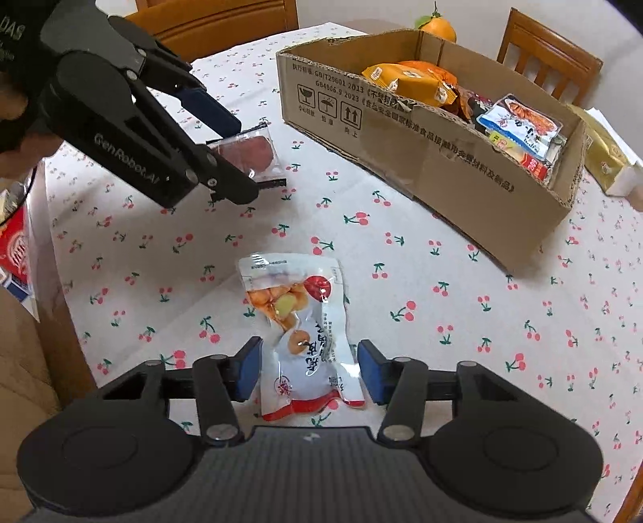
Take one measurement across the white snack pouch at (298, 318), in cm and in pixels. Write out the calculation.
Actual size: about 9.3 cm
Opposite edges: (288, 253), (313, 412)
Size in pixels = sqrt((313 - 288)^2 + (412 - 253)^2) = 161 px
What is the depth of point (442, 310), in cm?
17.8
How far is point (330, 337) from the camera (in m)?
0.149
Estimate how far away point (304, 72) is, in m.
0.200
